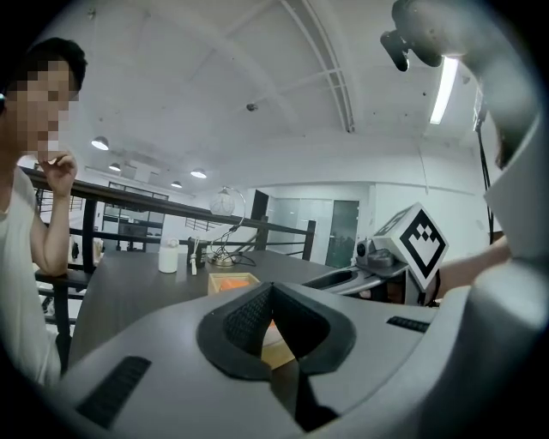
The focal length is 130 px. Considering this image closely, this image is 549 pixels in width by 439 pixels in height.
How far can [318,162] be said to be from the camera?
257.8cm

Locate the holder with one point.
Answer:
(225, 276)

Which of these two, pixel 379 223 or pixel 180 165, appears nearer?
pixel 379 223

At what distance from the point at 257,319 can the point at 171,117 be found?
4092 mm

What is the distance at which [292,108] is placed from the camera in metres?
2.138

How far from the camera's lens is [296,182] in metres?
2.806

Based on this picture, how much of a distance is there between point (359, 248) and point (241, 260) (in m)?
0.691

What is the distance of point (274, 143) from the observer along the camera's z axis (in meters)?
3.240

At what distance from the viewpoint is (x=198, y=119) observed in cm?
240.4

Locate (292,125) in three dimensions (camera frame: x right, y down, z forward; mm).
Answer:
(431, -2099, 2491)

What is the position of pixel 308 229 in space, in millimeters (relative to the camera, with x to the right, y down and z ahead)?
(737, 192, 2614)

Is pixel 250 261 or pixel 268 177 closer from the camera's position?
pixel 250 261

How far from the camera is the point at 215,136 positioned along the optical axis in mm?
3062

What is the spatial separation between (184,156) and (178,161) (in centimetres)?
49.9

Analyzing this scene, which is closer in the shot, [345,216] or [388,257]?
[388,257]

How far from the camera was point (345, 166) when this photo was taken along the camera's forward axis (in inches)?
89.81

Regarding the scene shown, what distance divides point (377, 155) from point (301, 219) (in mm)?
2837

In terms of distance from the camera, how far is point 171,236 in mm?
375
